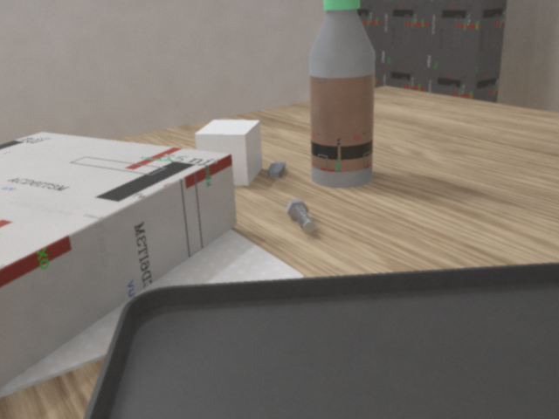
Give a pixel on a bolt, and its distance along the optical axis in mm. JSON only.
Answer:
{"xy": [300, 215], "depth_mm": 429}

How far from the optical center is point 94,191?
1.164 feet

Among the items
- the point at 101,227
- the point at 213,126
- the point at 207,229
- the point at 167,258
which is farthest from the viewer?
the point at 213,126

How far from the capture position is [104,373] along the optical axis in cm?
25.4

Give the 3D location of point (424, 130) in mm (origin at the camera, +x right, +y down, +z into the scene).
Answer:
(172, -94, 689)

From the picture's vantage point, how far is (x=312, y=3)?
40.29 inches

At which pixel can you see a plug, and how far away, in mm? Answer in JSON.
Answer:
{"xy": [277, 169], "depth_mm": 547}

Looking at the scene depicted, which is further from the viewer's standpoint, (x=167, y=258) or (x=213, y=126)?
(x=213, y=126)

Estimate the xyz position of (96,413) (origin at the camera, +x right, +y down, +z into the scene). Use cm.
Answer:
(-7.7, 8.6, 23.7)

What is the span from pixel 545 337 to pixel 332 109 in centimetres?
26.5

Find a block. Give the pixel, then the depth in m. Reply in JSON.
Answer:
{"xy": [236, 144], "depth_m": 0.519}

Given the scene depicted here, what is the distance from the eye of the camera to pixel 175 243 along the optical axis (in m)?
0.38

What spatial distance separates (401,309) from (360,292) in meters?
0.03

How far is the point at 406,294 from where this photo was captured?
0.33 meters

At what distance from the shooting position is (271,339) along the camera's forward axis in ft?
0.97

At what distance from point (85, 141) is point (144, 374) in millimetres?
261

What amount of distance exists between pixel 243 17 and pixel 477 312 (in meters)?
0.76

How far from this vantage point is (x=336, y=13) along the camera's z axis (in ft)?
1.56

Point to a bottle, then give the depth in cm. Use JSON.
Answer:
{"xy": [341, 99], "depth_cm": 48.5}

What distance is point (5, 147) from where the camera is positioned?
46.5 cm

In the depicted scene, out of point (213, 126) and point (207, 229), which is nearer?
point (207, 229)
